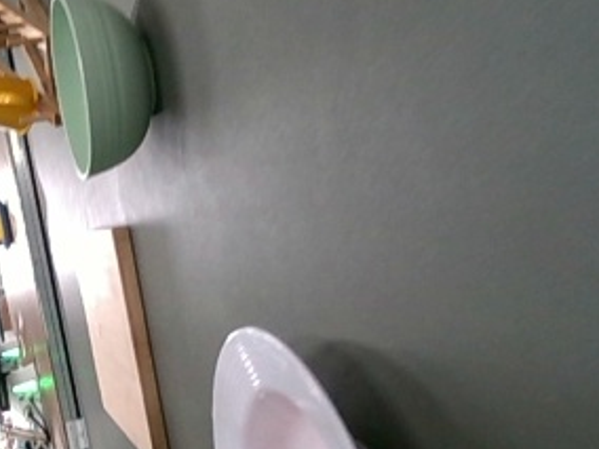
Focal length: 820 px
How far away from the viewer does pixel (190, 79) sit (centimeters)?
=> Approximately 50.3 centimeters.
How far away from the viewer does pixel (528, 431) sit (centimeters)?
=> Pixel (528, 431) sits about 25.2 centimeters away.
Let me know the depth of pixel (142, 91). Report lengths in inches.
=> The depth is 22.1 inches.
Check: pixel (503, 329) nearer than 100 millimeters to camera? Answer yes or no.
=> no
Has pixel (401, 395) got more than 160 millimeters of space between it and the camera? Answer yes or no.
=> yes
